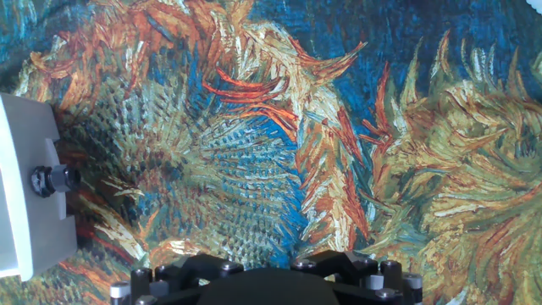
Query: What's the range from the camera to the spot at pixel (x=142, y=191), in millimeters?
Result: 426 millimeters.
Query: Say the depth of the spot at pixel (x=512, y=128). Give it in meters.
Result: 0.437 meters.
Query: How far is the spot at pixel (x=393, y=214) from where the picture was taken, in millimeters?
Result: 433 millimeters.
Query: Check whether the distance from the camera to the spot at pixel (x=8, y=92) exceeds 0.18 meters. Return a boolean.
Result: True
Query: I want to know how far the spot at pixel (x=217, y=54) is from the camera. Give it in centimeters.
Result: 42.9 centimeters.
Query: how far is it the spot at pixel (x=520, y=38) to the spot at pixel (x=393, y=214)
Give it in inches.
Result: 9.7 inches.
